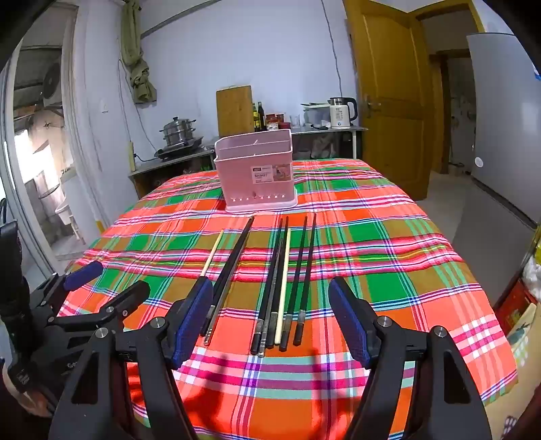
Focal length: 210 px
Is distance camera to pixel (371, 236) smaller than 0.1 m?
no

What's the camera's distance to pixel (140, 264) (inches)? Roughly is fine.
12

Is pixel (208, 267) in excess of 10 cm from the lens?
yes

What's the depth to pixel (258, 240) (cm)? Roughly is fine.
32

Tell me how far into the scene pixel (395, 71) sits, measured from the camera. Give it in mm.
1099

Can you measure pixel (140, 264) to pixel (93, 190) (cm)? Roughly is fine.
132

